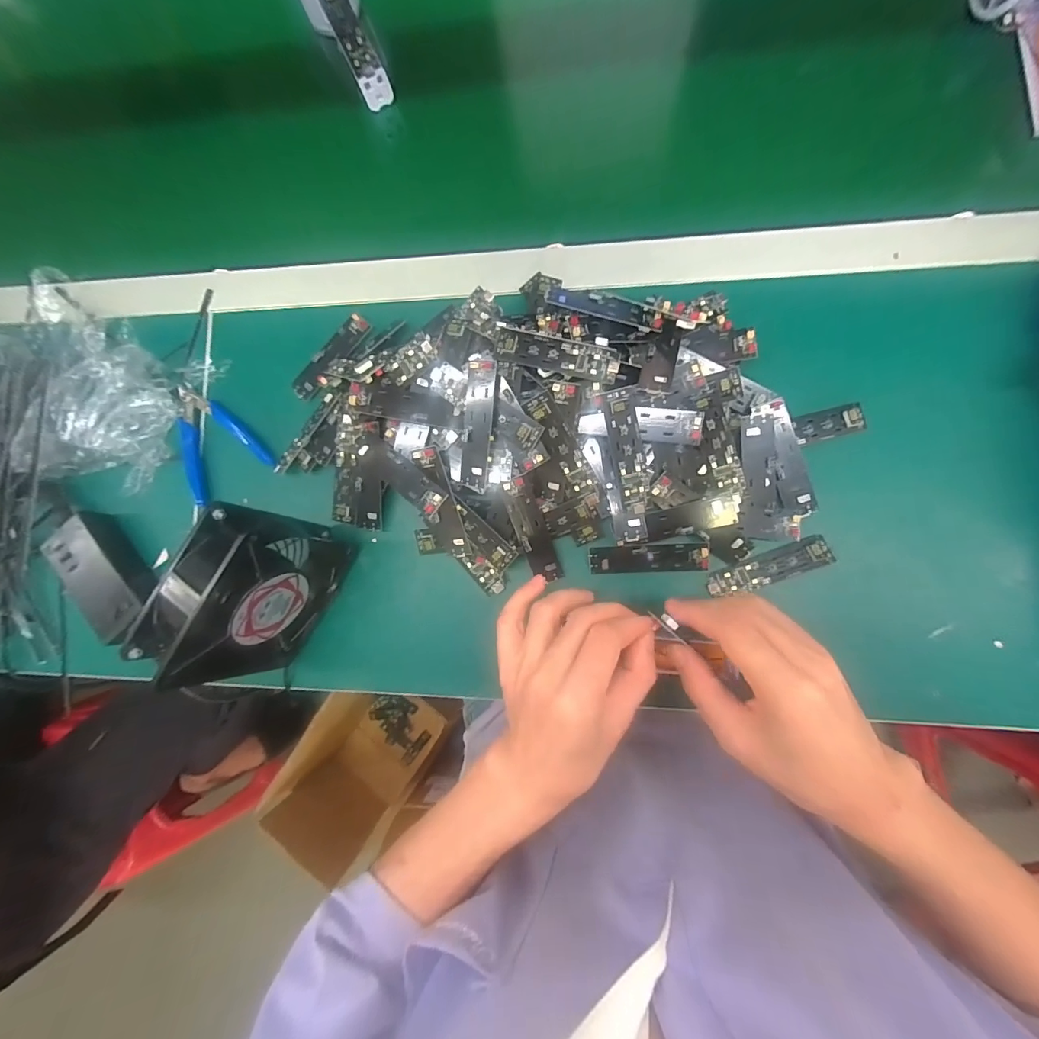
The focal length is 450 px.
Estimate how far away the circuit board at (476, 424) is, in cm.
33.3
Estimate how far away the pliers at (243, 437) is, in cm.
41.6
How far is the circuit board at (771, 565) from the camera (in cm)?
34.6
